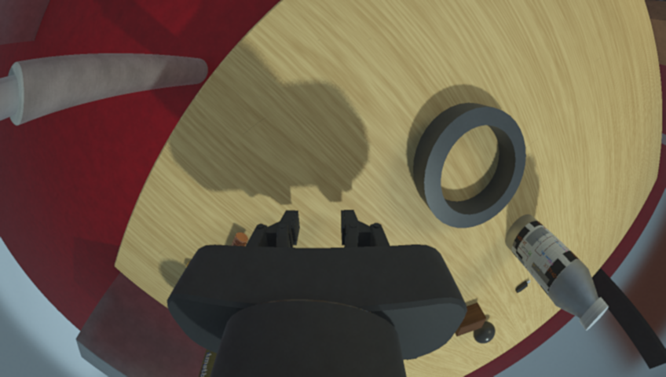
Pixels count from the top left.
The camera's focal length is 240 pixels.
front-most of the bottle at column 555, row 269, the plug at column 522, row 286: The bottle
depth to the point at column 214, row 138: 167 mm
nearest pick (the block at column 471, row 320, the point at column 526, row 316): The block at column 471, row 320
the point at column 451, row 67 camera distance: 151 mm
est. distance the plug at column 522, row 286 to the point at column 209, row 221: 431 mm
